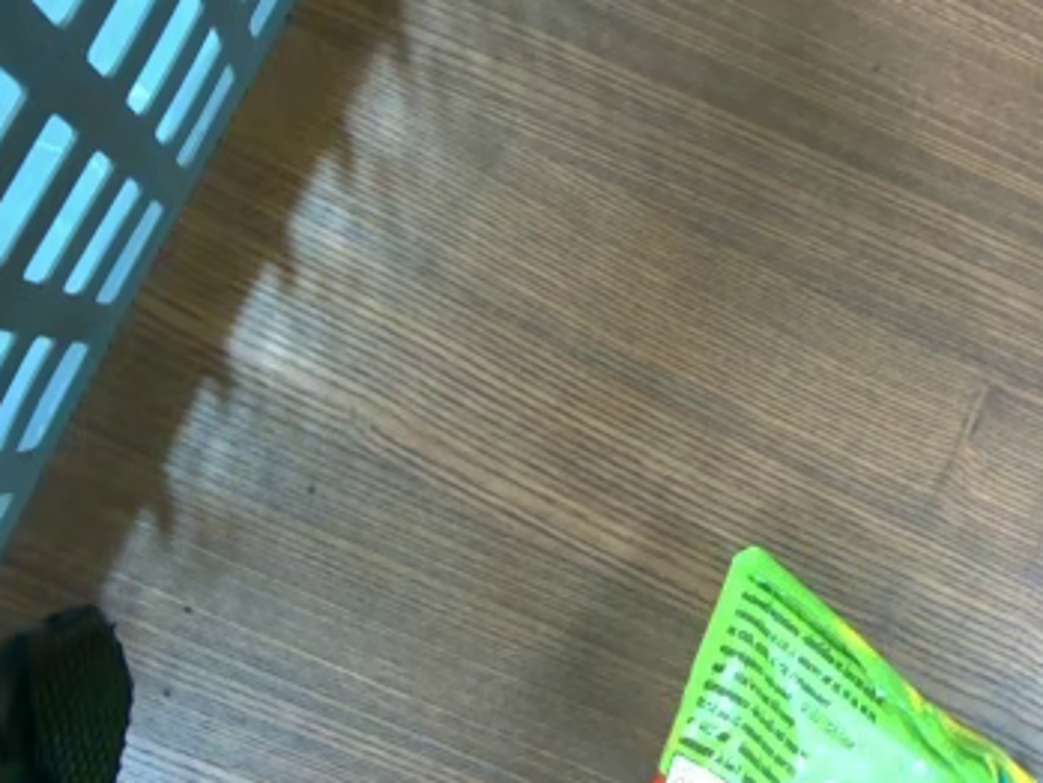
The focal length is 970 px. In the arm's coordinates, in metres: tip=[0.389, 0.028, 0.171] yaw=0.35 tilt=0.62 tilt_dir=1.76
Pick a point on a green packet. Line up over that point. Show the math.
Green packet: pixel (814, 760)
Spot straight below the gripper: (535, 536)
Error right in the image ≈ 0.072 m
Error up in the image ≈ -0.055 m
Image right, in the arm's axes = (cos(yaw), sin(yaw)) = (cos(0.35), sin(0.35)) = (0.939, 0.343)
Image up, in the arm's axes = (-sin(yaw), cos(yaw)) = (-0.343, 0.939)
Move = error right × image right + error up × image up = 0.072 × (0.939, 0.343) + (-0.055) × (-0.343, 0.939) = (0.086, -0.027) m
New position = tip + move = (0.389, 0.028) + (0.086, -0.027) = (0.475, 0.001) m
Length of the move = √(0.086² + (-0.027)²) = 0.090 m
Lined up before the move (within 0.02 m)? 0.090 ≥ 0.02, so no
